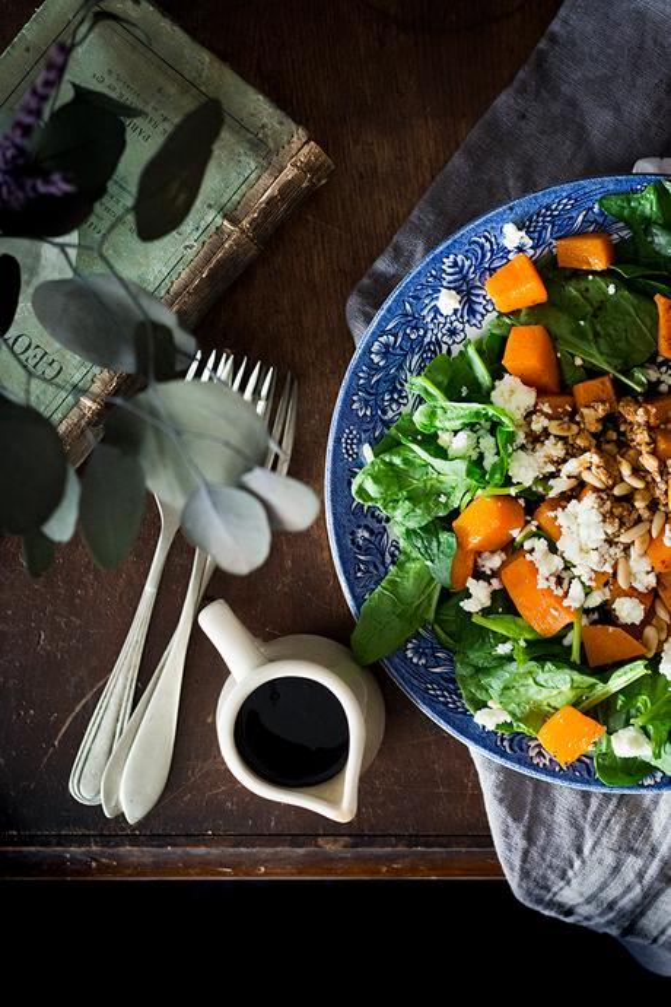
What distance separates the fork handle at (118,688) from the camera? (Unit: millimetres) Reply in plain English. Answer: The depth of the fork handle at (118,688) is 746 millimetres.
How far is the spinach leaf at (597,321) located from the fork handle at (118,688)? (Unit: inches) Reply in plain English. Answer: The distance of the spinach leaf at (597,321) from the fork handle at (118,688) is about 10.1 inches.
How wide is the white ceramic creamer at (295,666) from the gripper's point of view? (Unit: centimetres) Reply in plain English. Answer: To grasp the white ceramic creamer at (295,666), the gripper must open about 6.4 centimetres.
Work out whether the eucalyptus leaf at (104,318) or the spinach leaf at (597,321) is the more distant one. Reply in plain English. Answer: Of the eucalyptus leaf at (104,318) and the spinach leaf at (597,321), the one with the larger depth is the spinach leaf.
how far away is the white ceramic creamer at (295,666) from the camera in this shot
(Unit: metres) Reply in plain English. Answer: Relative to the camera, the white ceramic creamer at (295,666) sits at a depth of 0.680 metres.
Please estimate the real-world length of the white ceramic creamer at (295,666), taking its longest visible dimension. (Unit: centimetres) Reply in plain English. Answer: The longest measurement of the white ceramic creamer at (295,666) is around 9.9 centimetres.
